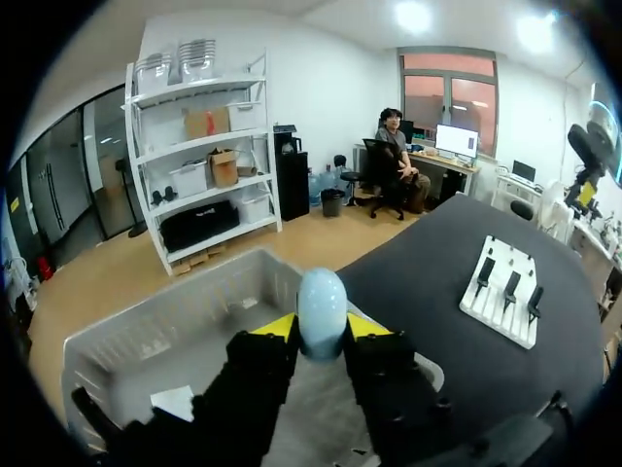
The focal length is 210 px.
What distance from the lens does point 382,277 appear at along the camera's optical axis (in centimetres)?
30.1

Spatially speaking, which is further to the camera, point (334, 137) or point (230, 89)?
point (334, 137)

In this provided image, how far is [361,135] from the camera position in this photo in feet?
8.432

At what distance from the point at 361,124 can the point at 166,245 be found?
106.59 inches

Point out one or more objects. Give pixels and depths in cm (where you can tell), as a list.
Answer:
- white slip (178, 400)
- case (322, 310): 9.2 cm

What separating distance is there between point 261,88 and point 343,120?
120.3 cm

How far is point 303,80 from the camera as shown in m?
1.766

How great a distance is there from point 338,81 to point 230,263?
2.707 m

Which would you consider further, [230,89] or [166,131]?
[230,89]

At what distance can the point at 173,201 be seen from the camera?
3.859 ft

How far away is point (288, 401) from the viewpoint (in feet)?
0.492

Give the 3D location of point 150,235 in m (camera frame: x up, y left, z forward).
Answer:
(0.023, 2.033, 1.822)

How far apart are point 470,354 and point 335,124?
102.08 inches

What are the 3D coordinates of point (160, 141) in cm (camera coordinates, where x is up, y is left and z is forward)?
(82.4, 136.5, 120.7)

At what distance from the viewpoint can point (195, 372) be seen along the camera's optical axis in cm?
16.1

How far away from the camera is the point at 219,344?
201mm

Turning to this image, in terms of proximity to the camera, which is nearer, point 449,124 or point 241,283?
point 241,283

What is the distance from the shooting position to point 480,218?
1.627ft
